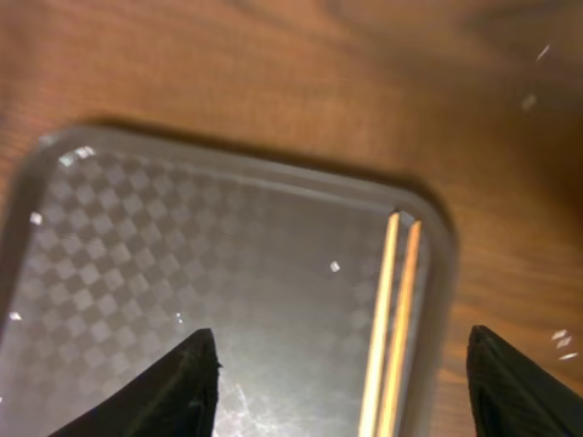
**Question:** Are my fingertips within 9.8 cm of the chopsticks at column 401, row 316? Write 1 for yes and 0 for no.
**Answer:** 0

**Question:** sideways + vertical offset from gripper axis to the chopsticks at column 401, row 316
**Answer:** 3.5 cm right and 9.5 cm down

